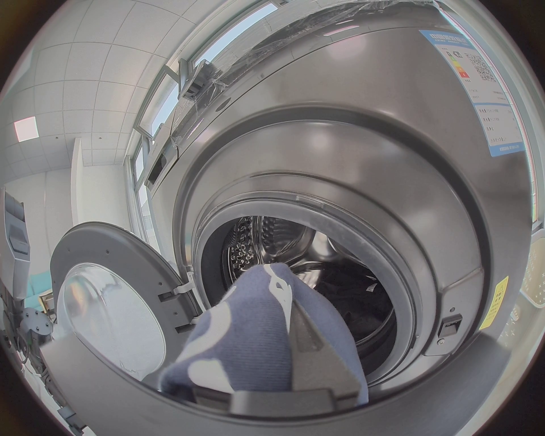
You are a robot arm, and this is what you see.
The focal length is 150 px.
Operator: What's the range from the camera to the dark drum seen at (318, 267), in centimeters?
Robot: I'd estimate 42.6 centimeters.
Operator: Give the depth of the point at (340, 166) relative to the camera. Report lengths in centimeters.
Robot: It's about 9.6 centimeters away.
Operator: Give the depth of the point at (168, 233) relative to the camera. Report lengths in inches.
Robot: The point at (168, 233) sits about 10.9 inches away.
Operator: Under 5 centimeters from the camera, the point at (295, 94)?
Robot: no
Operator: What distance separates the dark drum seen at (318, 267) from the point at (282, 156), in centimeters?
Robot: Around 39.2 centimeters.
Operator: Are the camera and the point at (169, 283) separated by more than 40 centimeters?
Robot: no
